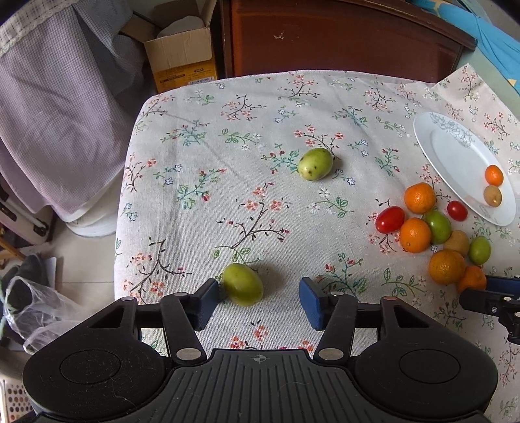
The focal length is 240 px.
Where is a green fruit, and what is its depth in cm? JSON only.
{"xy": [242, 284], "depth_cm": 14.9}
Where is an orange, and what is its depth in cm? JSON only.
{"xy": [414, 232], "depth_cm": 16.6}
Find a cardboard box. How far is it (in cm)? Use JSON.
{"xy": [181, 59], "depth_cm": 35.5}
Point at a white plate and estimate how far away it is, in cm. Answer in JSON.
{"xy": [454, 150], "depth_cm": 25.3}
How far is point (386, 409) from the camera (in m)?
0.04
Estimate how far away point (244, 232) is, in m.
0.19
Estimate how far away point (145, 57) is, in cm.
34.3
